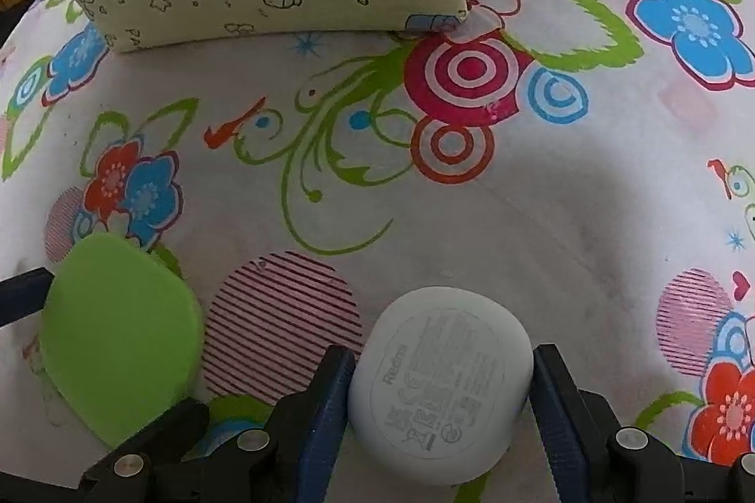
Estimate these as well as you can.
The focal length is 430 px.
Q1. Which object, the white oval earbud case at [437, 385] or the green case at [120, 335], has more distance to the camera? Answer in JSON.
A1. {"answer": "green case"}

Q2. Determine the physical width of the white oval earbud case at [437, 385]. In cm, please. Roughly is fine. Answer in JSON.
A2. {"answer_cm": 4}

